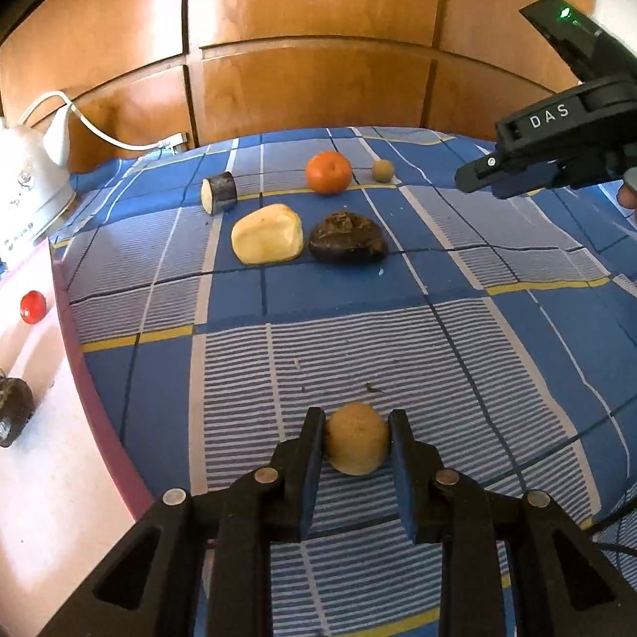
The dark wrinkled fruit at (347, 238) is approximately 1.9 inches in width.
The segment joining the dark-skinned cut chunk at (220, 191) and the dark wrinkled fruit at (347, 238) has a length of 4.9 inches.
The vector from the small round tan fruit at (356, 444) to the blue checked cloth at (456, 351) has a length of 3.2 inches.
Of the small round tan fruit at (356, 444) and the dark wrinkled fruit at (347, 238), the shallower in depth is the small round tan fruit.
